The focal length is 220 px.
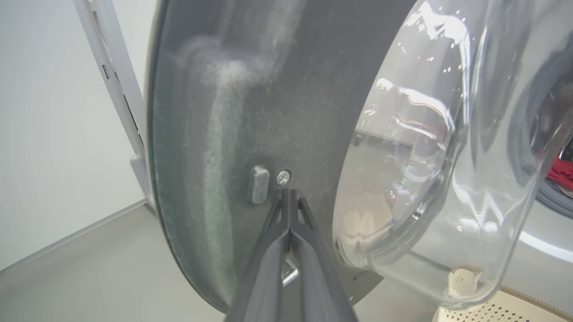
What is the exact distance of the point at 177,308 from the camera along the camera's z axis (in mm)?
465

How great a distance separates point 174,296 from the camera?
0.48 m

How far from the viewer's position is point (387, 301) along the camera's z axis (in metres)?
0.48
